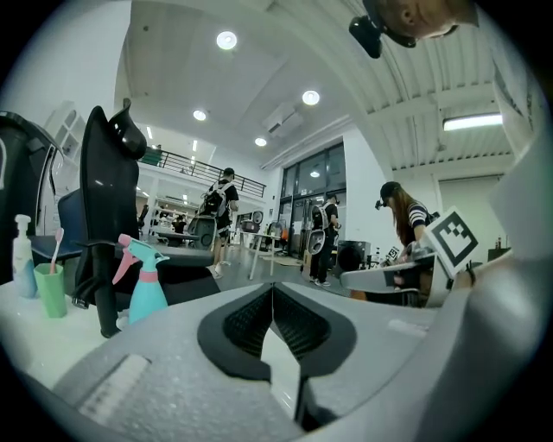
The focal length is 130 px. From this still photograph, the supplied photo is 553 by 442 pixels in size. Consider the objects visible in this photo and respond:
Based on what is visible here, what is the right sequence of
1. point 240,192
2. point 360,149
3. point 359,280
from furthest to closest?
point 240,192
point 360,149
point 359,280

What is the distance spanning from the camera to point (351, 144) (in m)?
3.493

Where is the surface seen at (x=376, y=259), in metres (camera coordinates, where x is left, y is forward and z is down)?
(-0.971, 1.023, 0.380)

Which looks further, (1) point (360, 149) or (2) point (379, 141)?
(1) point (360, 149)

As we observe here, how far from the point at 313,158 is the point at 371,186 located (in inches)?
117.49

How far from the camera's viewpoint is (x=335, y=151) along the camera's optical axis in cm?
437.7

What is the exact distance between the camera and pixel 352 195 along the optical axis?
332.1 cm

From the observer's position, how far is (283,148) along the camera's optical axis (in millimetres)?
5607

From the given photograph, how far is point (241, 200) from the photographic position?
6023 mm

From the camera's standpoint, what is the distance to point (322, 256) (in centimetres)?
213.9

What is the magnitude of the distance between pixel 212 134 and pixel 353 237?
21.309 feet

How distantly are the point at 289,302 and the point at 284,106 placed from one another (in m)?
5.335

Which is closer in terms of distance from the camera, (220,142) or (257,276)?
(257,276)

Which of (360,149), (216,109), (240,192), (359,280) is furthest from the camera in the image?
(240,192)

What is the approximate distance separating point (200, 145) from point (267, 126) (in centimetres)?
299.9

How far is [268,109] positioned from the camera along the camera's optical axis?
12.830 feet

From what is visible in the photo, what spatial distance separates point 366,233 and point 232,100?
5941mm

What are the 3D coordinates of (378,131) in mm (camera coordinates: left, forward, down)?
(-1591, 1432, -1333)

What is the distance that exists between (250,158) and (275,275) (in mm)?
5824

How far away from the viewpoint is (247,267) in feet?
8.696

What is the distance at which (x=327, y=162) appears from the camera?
458.2cm

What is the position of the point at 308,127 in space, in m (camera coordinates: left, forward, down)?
(-1.398, 4.588, -3.768)

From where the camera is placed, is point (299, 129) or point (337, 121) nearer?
point (337, 121)
